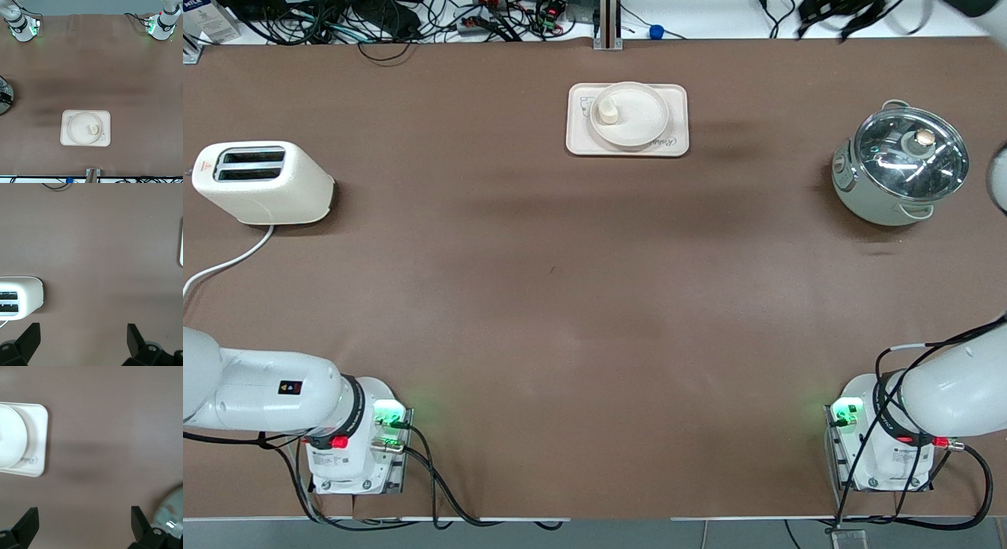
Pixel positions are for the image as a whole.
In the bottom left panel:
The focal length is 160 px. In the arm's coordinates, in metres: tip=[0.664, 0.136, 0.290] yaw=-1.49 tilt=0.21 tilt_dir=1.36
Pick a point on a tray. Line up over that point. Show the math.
Tray: pixel (37, 443)
Spot straight below the gripper: (111, 467)
Gap right in the picture ≈ -0.225 m
Gap up in the picture ≈ 0.071 m
Picture right, in the arm's axes = (cos(yaw), sin(yaw)) = (cos(-1.49), sin(-1.49)) = (0.081, -0.997)
Picture up, in the arm's axes = (-sin(yaw), cos(yaw)) = (0.997, 0.081)
Move = gap right × picture right + gap up × picture up = -0.225 × (0.081, -0.997) + 0.071 × (0.997, 0.081) = (0.053, 0.230) m
Goal = tip + move = (0.664, 0.136) + (0.053, 0.230) = (0.717, 0.366) m
Distance to move = √(0.053² + 0.230²) = 0.236 m
Lined up to begin with (within 0.02 m)? 0.236 ≥ 0.02, so no
